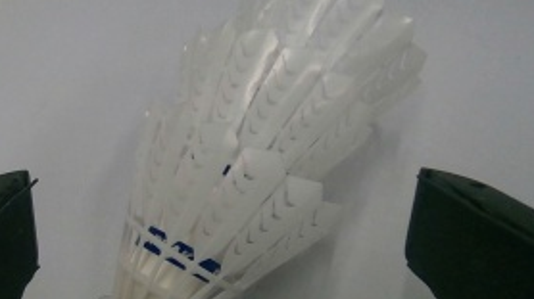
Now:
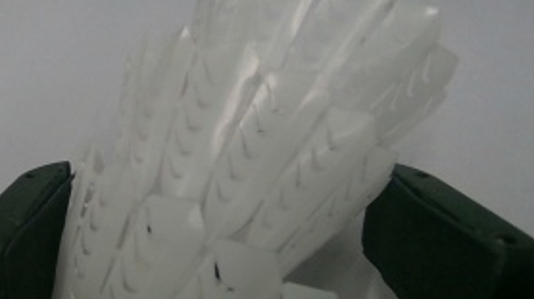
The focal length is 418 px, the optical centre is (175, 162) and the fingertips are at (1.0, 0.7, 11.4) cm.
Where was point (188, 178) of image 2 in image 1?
[230, 118]
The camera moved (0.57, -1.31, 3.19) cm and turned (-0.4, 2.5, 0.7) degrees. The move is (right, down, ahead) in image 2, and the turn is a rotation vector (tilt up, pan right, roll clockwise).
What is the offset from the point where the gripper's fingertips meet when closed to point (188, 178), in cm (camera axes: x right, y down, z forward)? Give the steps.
In image 1: (230, 118)
Lens distortion: small
Corrected for the turn = (230, 118) rotated by (0.4, -2.5, -0.7) degrees = (211, 115)
Parallax in y = 115 - 178 = -63 px
Pixels from centre = 115 - 162 = -47 px
Depth = (focal length * move down - pixels from centre * move ahead) / parallax = (418 * (-1.31) - (-47) * 3.19) / (-63) = (-547.58 - (-149.93)) / (-63) = -397.65 / (-63) = 6.3 cm
Right of the camera = (x - centre x) * depth / focal length = (188 - 175) * 6.3 / 418 = 0.2 cm
Down from the camera = (y - centre y) * depth / focal length = (178 - 162) * 6.3 / 418 = 0.2 cm
Offset = (right, down, depth) - fingertips = (0.2, 0.2, 6.3) - (1.0, 0.7, 11.4) = (-0.8, -0.5, -5.1) cm
Is that point where the fingertips would close? no
